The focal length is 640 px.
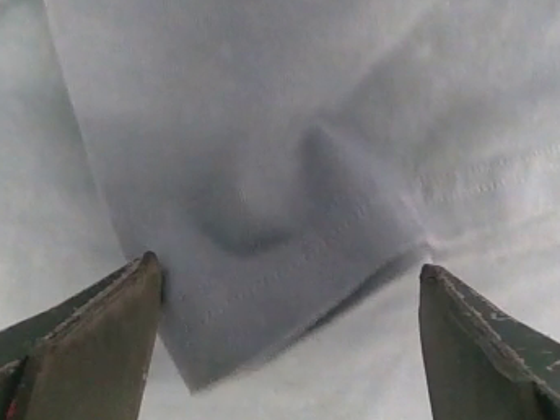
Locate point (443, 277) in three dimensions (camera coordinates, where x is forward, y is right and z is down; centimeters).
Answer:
(13.1, 3.4, 1.4)

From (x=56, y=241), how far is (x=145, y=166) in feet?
0.110

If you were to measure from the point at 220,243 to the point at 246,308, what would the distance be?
0.066ft

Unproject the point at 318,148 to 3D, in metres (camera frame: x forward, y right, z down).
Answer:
(0.176, 0.011, -0.017)

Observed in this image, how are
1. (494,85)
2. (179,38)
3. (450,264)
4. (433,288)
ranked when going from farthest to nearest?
(450,264) > (494,85) > (179,38) > (433,288)

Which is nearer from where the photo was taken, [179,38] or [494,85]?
[179,38]

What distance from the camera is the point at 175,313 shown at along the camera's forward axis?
0.180 m

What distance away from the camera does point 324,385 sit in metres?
0.227

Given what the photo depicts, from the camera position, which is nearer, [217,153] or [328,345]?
[217,153]

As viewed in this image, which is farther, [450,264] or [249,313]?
[450,264]

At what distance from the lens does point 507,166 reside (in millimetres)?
193

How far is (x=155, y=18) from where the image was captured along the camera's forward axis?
15.2 centimetres

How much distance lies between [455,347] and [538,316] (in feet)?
0.443

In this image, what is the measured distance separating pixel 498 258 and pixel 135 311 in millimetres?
131

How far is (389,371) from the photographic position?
0.230 m

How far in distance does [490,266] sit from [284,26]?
4.34 inches

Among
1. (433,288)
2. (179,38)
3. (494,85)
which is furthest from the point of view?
(494,85)

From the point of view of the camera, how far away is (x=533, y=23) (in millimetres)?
169

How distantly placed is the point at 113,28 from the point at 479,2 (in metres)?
0.093

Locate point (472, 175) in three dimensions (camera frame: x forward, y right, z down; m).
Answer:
(0.192, 0.059, -0.011)

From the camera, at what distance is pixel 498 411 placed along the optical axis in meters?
0.086

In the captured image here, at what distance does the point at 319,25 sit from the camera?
0.521ft

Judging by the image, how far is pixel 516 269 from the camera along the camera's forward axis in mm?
216
